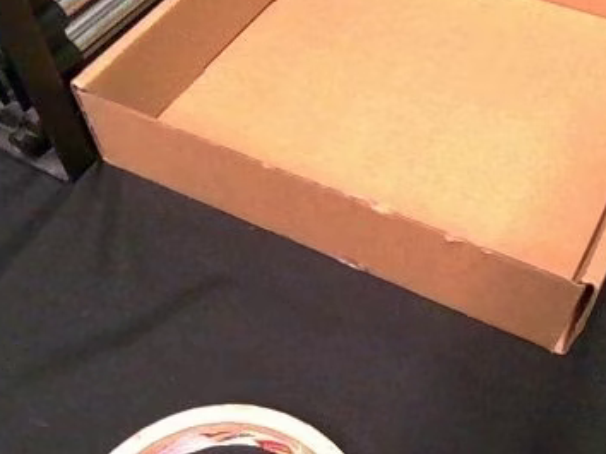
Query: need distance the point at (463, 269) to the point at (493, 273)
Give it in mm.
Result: Around 11 millimetres
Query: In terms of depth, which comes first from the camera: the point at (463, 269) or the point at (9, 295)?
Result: The point at (463, 269)
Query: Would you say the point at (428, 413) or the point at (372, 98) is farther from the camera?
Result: The point at (372, 98)
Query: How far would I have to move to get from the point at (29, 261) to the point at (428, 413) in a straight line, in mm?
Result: Around 158 millimetres
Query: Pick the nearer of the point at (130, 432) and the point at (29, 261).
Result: The point at (130, 432)
